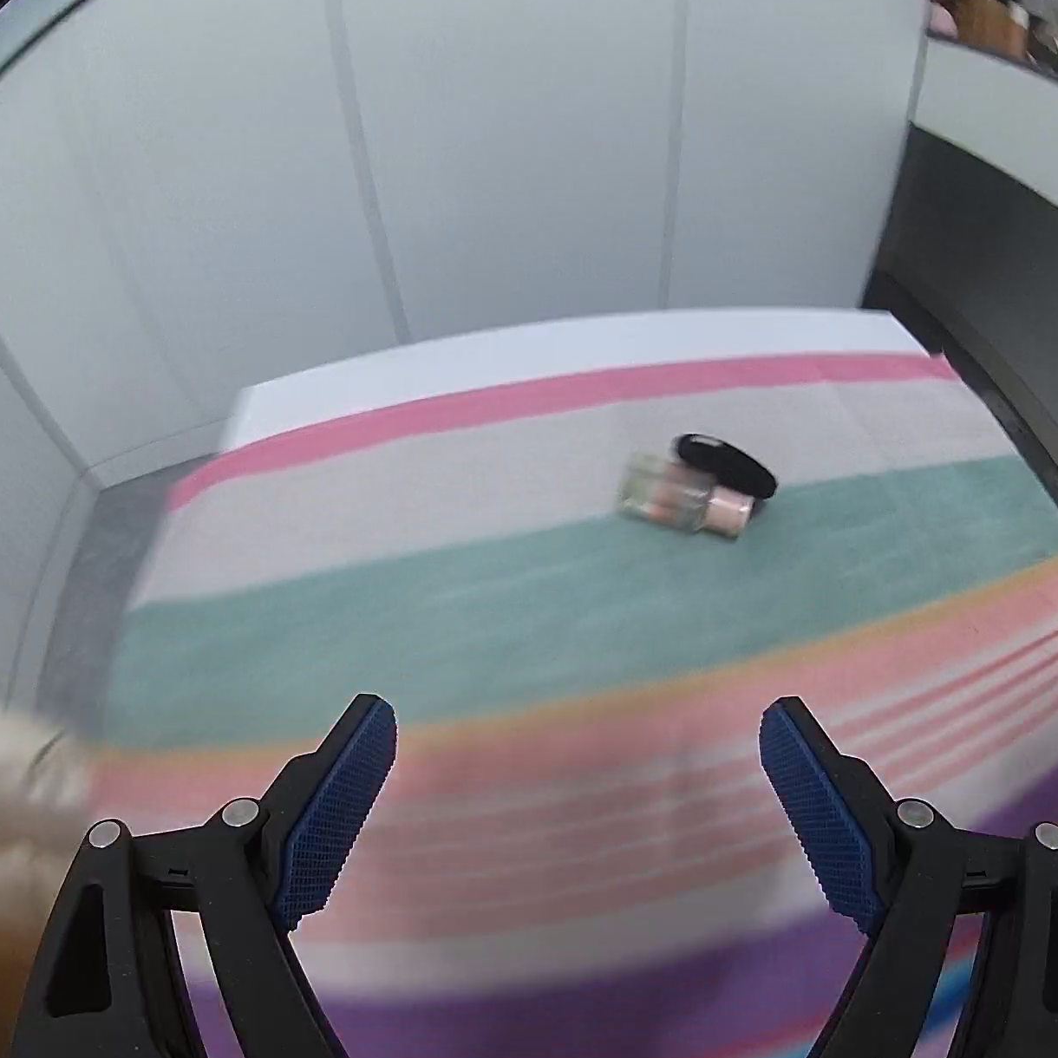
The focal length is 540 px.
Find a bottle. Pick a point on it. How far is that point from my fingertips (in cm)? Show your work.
Where the fingertips would meet: at (575, 700), depth ≈ 13.1 cm
Bottle: at (668, 493), depth ≈ 25.0 cm
Forward = object depth - fingertip depth = 25.0 - 13.1 = 11.9 cm
Right of the fingertips ≈ 4.4 cm
Down from the fingertips ≈ -6.7 cm
Distance = √(forward² + right² + down²) = √(11.9² + 4.4² + (-6.7)²) = 14.3 cm
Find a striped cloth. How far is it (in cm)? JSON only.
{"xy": [577, 900], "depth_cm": 16.9}
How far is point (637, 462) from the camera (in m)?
0.263
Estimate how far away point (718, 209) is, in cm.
73.6
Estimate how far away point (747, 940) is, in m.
0.157
